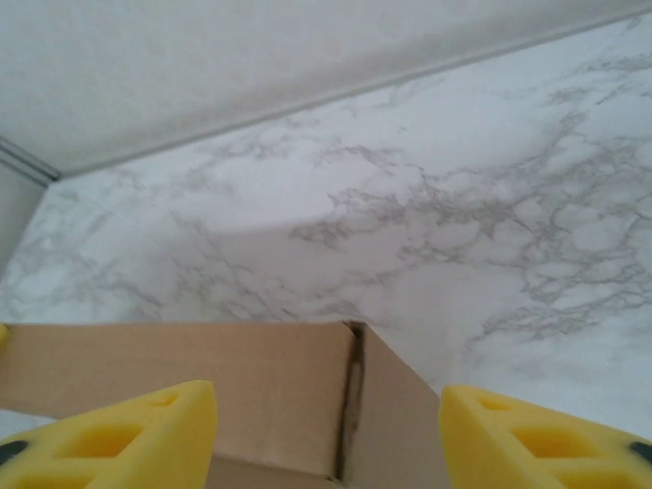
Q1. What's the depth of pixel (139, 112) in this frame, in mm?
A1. 566

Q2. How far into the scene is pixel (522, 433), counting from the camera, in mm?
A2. 69

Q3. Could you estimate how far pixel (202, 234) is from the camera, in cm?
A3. 45.8

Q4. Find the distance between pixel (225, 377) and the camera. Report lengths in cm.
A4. 15.7

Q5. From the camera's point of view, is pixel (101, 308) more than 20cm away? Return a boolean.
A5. true

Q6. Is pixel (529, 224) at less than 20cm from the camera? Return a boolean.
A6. false

